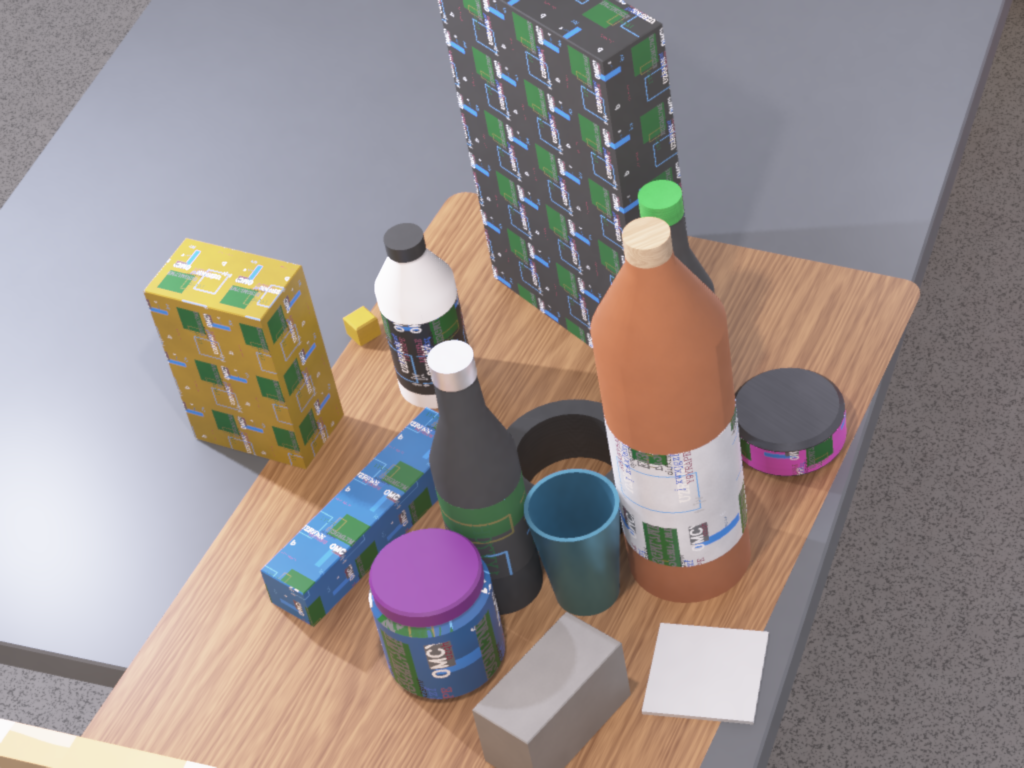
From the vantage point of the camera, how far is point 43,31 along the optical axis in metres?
3.313

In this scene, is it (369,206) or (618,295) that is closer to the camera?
(618,295)

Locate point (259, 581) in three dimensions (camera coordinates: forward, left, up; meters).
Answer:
(1.658, 0.186, -0.145)

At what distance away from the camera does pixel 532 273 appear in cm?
178.8

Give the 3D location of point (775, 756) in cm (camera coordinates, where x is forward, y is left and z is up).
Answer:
(224.6, -26.2, -37.1)

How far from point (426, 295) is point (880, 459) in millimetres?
958

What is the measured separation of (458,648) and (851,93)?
69.5 centimetres

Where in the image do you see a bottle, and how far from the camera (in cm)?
(416, 309), 168.1 cm

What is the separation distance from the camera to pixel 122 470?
1758 mm

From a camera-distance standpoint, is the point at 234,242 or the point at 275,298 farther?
the point at 234,242

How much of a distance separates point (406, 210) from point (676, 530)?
0.510m

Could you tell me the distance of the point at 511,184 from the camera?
1728 millimetres

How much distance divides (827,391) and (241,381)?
0.435 m

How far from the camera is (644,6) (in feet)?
6.832

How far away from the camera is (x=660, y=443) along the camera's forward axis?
4.823 feet

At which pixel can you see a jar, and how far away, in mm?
(436, 613), 1492 mm

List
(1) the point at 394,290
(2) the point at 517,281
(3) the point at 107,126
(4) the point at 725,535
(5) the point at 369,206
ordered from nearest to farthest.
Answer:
(4) the point at 725,535 → (1) the point at 394,290 → (2) the point at 517,281 → (5) the point at 369,206 → (3) the point at 107,126

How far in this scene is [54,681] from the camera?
8.025 ft

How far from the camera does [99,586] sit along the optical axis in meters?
1.677
